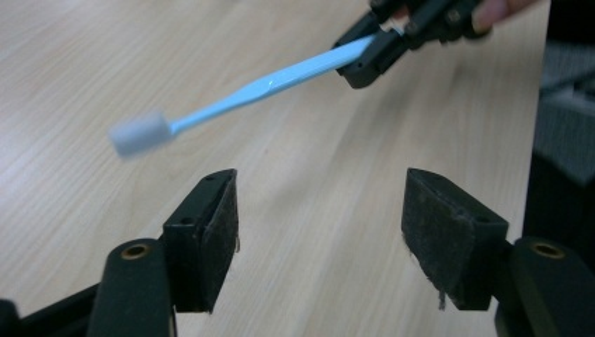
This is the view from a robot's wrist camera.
1. Which has the larger distance to the camera, the point at (326, 114) or the toothbrush at (281, 77)?
point at (326, 114)
2. Where along the depth axis is the point at (455, 215), counting from the camera? Measure in millimeters.
74
3. Nearer to camera: the point at (261, 51), or the point at (483, 120)?
point at (483, 120)
4. Depth estimate for the point at (118, 122), please. Measure in millimeters.
256
5. Is the point at (449, 111) at less than 560 mm from the camera? (yes/no)
yes
6. What's the depth of the point at (192, 110) in this frame? Measure in millimeters.
261
7. What is the direct line distance between the toothbrush at (281, 77) and the point at (118, 122)? Measure in millimeters.
166
